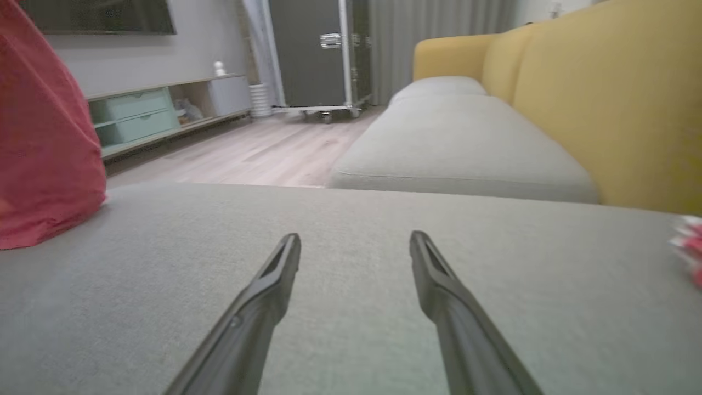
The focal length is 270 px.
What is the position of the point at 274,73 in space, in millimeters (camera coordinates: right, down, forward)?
(-1025, -1956, 3590)

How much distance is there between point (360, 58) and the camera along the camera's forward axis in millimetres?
2647

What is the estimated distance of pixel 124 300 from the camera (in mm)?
240

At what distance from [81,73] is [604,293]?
9.084ft

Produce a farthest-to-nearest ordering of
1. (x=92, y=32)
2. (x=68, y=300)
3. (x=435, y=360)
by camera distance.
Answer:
(x=92, y=32) → (x=68, y=300) → (x=435, y=360)

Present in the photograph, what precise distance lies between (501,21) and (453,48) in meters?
1.034

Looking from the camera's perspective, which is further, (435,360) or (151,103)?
(151,103)

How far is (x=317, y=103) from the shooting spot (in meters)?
2.594

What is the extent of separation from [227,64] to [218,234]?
339.2 cm

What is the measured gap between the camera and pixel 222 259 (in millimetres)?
278

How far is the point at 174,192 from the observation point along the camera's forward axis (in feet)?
1.546

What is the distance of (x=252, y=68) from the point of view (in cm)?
307.3

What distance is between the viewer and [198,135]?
2.629 meters

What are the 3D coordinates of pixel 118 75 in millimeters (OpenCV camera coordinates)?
(-1766, -1091, 1978)

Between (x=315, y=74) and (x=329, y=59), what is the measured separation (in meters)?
0.184

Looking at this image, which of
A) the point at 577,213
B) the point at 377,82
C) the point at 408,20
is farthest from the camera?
the point at 377,82

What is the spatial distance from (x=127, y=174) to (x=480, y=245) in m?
2.241

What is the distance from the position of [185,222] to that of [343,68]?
7.977 feet

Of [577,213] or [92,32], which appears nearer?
[577,213]

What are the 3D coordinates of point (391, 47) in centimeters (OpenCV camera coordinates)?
(47.6, -201.7, 314.0)

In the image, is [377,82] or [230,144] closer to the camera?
[230,144]

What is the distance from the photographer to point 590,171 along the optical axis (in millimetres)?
570

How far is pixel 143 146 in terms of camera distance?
7.340 ft
